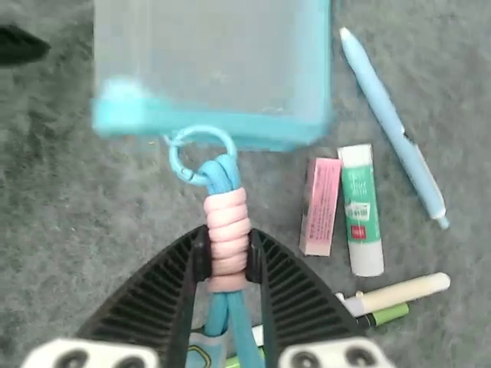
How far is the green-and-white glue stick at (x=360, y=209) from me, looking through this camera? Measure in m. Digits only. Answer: 0.210
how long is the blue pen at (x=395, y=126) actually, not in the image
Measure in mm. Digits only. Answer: 149
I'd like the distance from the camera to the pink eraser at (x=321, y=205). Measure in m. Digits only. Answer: 0.207
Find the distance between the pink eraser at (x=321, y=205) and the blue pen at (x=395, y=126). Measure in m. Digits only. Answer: 0.070
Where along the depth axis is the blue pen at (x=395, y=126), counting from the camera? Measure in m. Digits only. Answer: 0.218
